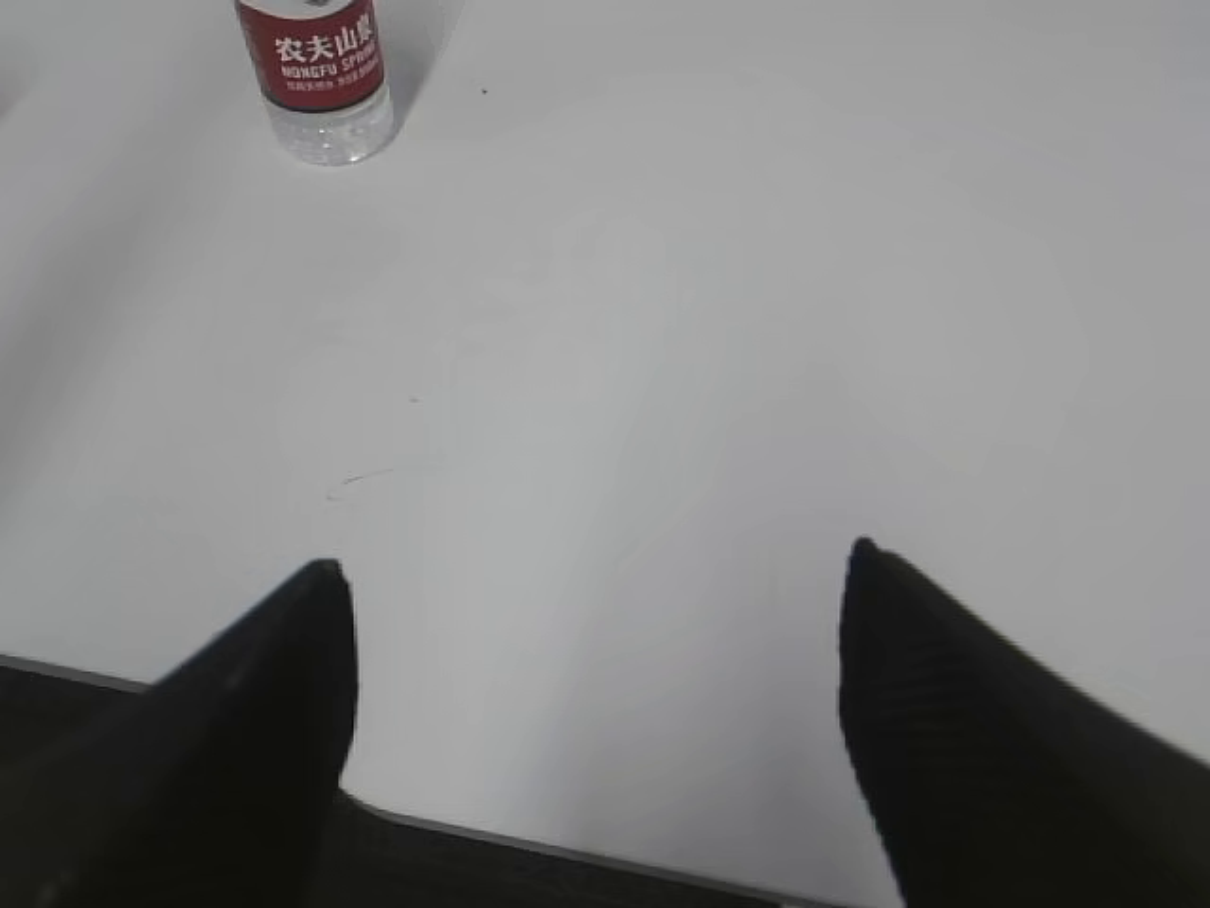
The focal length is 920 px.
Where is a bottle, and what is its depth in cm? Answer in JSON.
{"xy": [322, 74], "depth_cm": 45.6}
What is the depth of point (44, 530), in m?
0.369
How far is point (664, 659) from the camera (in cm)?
34.3
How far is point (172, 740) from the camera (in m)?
0.079
